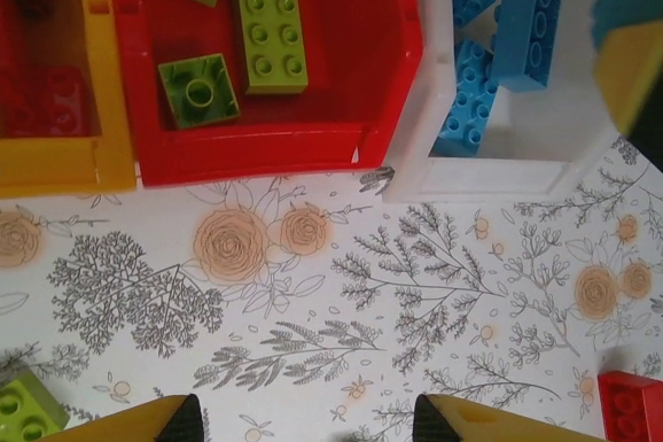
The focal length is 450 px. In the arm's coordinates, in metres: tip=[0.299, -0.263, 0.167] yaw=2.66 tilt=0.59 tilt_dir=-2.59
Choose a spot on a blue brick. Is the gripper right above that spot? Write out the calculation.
Blue brick: at (527, 16)
Spot straight below the gripper: (214, 332)
Error right in the picture ≈ 0.159 m
Error up in the picture ≈ 0.167 m
Picture right, in the arm's axes = (cos(yaw), sin(yaw)) = (cos(2.66), sin(2.66)) = (-0.886, 0.463)
Picture up, in the arm's axes = (-sin(yaw), cos(yaw)) = (-0.463, -0.886)
Move = error right * picture right + error up * picture up = 0.159 * (-0.886, 0.463) + 0.167 * (-0.463, -0.886) = (-0.218, -0.074) m
Target = tip + move = (0.299, -0.263) + (-0.218, -0.074) = (0.081, -0.337) m
Distance to move = sqrt((-0.218)^2 + (-0.074)^2) = 0.230 m
Lined up (within 0.02 m)? 0.230 >= 0.02, so no
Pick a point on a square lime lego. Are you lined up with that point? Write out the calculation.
Square lime lego: at (18, 415)
Spot straight below the gripper: (214, 332)
Error right in the picture ≈ -0.088 m
Error up in the picture ≈ -0.029 m
Picture right, in the arm's axes = (cos(yaw), sin(yaw)) = (cos(2.66), sin(2.66)) = (-0.886, 0.463)
Picture up, in the arm's axes = (-sin(yaw), cos(yaw)) = (-0.463, -0.886)
Move = error right * picture right + error up * picture up = -0.088 * (-0.886, 0.463) + (-0.029) * (-0.463, -0.886) = (0.091, -0.015) m
Target = tip + move = (0.299, -0.263) + (0.091, -0.015) = (0.390, -0.278) m
Distance to move = sqrt(0.091^2 + (-0.015)^2) = 0.092 m
Lined up (within 0.02 m)? 0.092 >= 0.02, so no
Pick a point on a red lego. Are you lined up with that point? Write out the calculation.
Red lego: at (631, 397)
Spot straight below the gripper: (214, 332)
Error right in the picture ≈ 0.270 m
Error up in the picture ≈ -0.055 m
Picture right, in the arm's axes = (cos(yaw), sin(yaw)) = (cos(2.66), sin(2.66)) = (-0.886, 0.463)
Picture up, in the arm's axes = (-sin(yaw), cos(yaw)) = (-0.463, -0.886)
Move = error right * picture right + error up * picture up = 0.270 * (-0.886, 0.463) + (-0.055) * (-0.463, -0.886) = (-0.214, 0.174) m
Target = tip + move = (0.299, -0.263) + (-0.214, 0.174) = (0.085, -0.089) m
Distance to move = sqrt((-0.214)^2 + 0.174^2) = 0.276 m
Lined up (within 0.02 m)? 0.276 >= 0.02, so no
